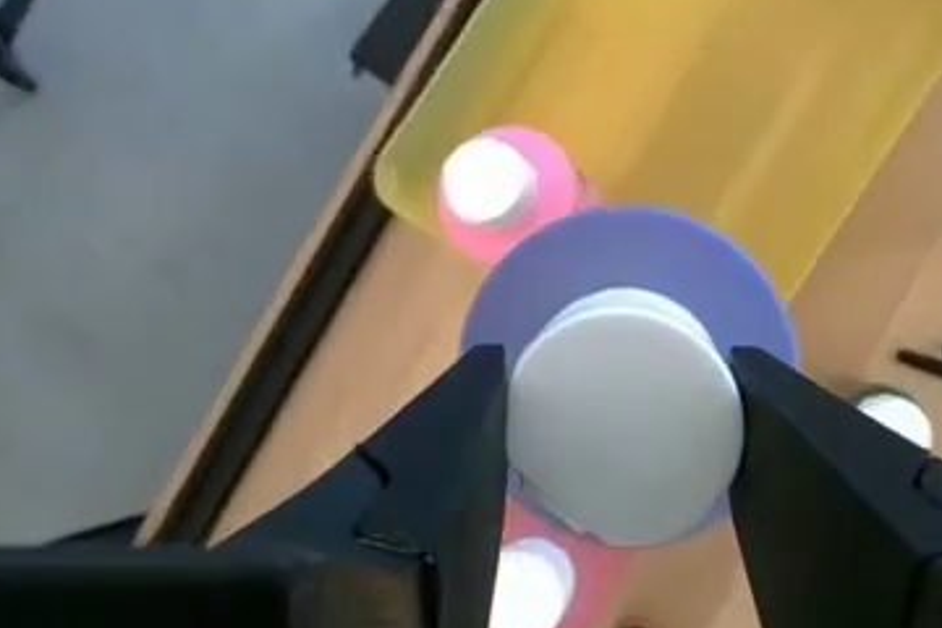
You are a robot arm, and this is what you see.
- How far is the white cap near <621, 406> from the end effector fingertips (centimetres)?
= 1.4
